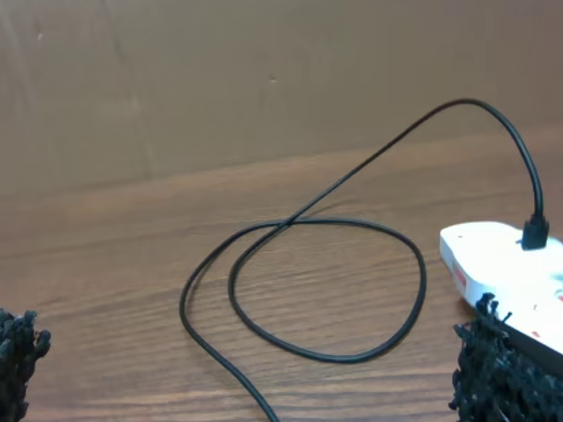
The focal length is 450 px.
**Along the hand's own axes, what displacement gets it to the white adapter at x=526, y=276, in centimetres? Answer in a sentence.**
The gripper should go 17.4 centimeters right, 10.4 centimeters down and 15.7 centimeters forward.

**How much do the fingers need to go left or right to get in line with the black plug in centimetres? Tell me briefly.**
18.3 centimeters right, approximately.

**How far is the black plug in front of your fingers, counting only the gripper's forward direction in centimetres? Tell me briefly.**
Still 17.3 centimeters.

